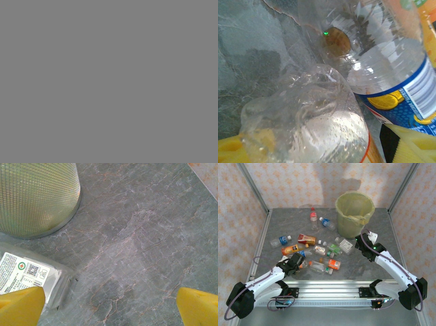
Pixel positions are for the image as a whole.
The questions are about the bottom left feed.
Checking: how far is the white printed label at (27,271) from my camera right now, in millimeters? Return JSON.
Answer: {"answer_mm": 209}
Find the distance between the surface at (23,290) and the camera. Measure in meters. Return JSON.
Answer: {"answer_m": 0.080}
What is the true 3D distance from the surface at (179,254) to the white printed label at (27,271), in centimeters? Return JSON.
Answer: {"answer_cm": 27.9}
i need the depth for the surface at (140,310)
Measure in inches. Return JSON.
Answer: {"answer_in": 9.4}
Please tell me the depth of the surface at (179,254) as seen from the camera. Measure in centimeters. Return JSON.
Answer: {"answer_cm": 26.9}
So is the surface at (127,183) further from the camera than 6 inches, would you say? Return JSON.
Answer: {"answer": true}
